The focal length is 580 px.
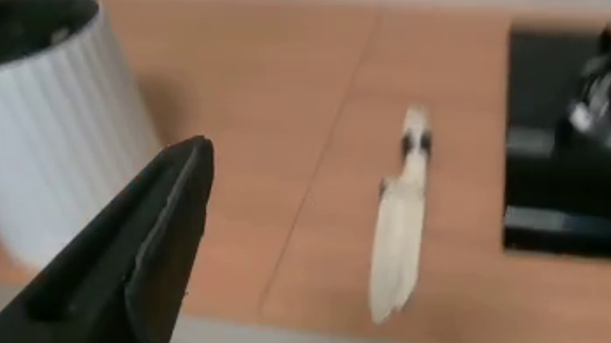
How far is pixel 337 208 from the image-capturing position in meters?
0.549

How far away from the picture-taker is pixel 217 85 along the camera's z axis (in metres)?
0.710

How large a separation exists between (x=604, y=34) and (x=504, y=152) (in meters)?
0.282

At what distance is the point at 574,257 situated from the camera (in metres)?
0.474

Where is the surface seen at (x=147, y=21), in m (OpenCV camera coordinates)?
(-0.215, -0.207, 0.835)

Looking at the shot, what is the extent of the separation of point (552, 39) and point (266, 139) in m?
0.387

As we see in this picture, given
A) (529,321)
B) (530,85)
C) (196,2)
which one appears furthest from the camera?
(196,2)

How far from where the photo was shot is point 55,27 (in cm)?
50.4

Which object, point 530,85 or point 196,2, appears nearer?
point 530,85

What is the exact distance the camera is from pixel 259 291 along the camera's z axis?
496 millimetres

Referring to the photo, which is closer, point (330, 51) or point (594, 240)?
point (594, 240)

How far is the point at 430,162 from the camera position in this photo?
0.575m

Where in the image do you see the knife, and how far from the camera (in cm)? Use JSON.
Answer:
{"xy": [397, 217], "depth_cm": 51.5}

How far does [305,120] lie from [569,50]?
0.342m

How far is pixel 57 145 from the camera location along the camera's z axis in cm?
48.2

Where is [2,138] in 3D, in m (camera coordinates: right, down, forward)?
(-0.222, -0.025, 0.464)

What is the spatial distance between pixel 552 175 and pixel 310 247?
0.245 metres

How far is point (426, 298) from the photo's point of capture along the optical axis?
471 mm
